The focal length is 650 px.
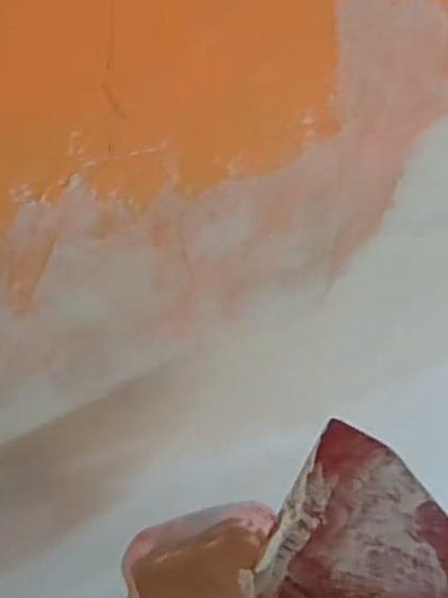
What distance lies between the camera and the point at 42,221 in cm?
28.2

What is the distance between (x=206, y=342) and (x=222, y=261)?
6.9cm

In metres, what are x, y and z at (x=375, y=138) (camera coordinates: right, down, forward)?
(0.074, -0.077, 0.330)

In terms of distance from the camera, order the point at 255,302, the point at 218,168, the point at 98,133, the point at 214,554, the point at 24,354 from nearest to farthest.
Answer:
the point at 98,133
the point at 218,168
the point at 24,354
the point at 255,302
the point at 214,554

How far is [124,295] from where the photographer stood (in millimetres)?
339

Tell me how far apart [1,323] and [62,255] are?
1.91 inches

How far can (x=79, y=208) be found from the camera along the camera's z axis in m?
0.29

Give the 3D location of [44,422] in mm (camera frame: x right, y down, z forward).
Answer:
(-110, 75, 392)

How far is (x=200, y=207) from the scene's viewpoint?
1.032 ft

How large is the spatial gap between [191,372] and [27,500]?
6.08 inches

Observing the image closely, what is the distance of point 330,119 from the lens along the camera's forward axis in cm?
30.8

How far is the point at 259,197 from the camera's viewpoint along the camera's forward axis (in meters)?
0.33

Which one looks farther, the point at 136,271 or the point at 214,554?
the point at 214,554

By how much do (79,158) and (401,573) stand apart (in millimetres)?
258

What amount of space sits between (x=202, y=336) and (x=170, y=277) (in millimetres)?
66

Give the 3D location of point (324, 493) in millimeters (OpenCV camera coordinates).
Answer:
(54, 104, 342)

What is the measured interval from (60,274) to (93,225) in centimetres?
3.2

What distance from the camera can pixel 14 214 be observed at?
0.27m

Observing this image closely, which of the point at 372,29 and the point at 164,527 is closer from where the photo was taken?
the point at 372,29

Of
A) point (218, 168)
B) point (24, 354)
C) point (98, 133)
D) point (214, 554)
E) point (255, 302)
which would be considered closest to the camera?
point (98, 133)

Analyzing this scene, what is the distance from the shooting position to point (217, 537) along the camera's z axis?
449mm

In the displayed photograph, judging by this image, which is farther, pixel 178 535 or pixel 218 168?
pixel 178 535

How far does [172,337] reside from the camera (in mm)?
381
